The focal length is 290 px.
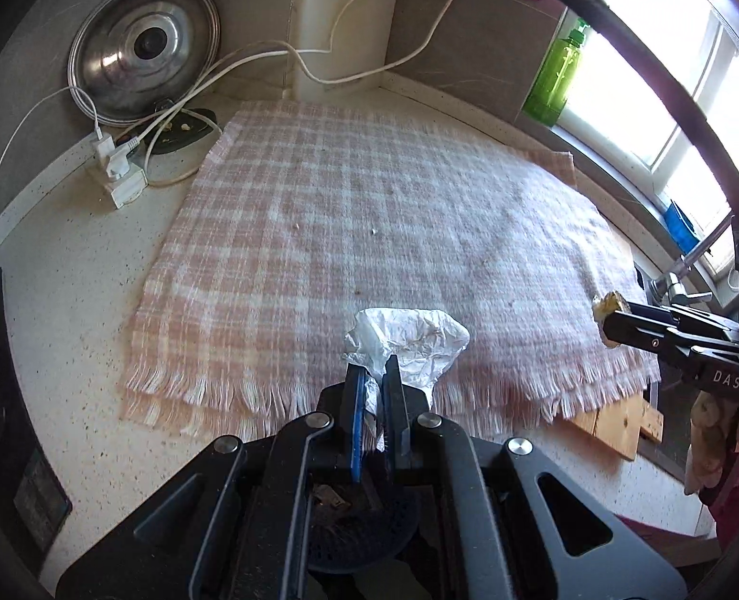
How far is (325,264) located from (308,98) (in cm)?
37.4

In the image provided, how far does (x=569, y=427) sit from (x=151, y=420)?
370 mm

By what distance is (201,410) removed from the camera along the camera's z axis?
0.593 ft

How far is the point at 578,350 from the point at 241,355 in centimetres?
31.5

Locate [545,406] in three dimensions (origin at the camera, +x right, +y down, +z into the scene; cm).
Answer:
(15.3, 9.4, 21.2)

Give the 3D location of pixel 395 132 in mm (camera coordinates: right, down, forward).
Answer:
(43, -272, 426)

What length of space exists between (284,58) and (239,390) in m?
0.49

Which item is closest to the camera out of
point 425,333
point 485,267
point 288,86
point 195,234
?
point 425,333

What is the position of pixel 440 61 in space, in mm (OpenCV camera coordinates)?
(154, -516, 473)

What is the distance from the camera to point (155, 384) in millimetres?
178

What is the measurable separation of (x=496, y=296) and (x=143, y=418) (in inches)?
12.85

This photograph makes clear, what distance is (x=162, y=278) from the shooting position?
0.712ft

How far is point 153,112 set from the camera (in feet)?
1.09

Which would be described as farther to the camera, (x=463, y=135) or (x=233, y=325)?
(x=463, y=135)

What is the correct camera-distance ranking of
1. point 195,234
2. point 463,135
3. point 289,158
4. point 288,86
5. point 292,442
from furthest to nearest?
1. point 463,135
2. point 288,86
3. point 289,158
4. point 195,234
5. point 292,442

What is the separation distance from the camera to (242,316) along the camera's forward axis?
22.0cm

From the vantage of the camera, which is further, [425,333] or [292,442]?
[425,333]

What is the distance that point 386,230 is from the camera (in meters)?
0.30

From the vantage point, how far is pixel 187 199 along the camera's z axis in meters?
0.28

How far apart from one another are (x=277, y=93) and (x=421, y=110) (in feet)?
1.01

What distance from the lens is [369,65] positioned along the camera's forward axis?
492 millimetres

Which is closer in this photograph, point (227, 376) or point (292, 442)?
point (292, 442)

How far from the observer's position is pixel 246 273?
0.792 feet
